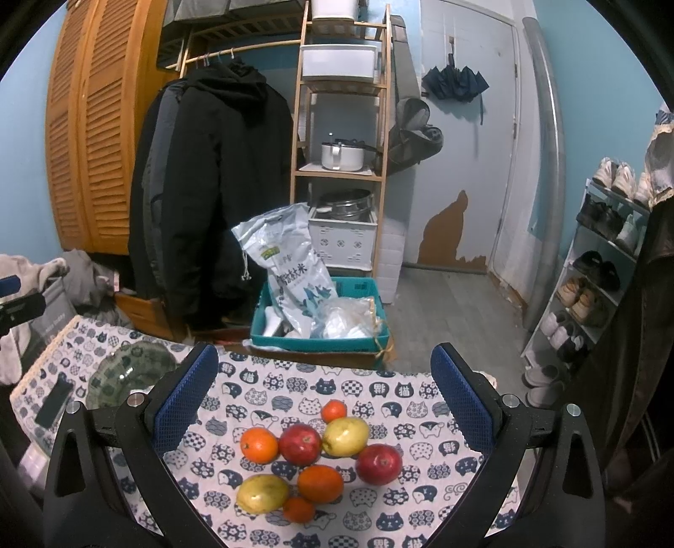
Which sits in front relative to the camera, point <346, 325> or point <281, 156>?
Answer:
Point <346, 325>
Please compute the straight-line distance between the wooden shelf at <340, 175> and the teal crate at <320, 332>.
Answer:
0.479 meters
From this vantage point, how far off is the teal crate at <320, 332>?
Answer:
0.657 meters
